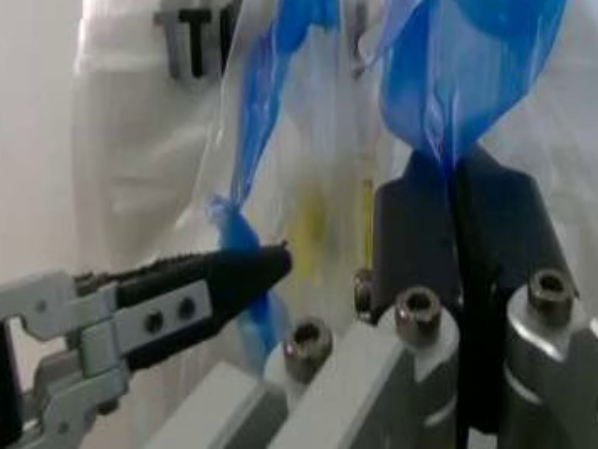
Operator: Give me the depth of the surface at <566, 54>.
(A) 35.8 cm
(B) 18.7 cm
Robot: B
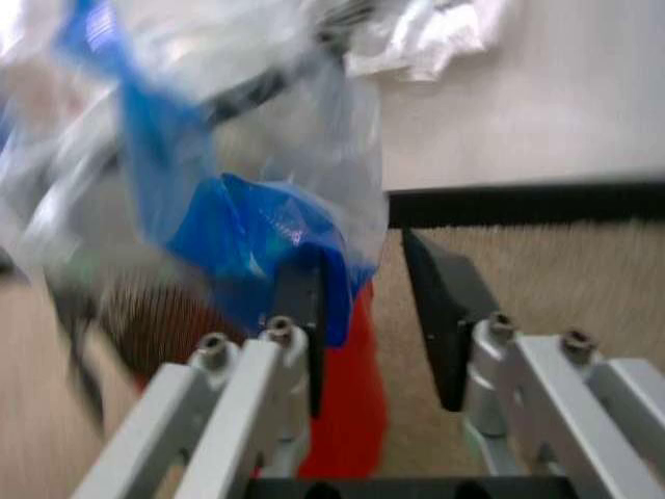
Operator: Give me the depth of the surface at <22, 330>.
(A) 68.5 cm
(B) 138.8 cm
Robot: A
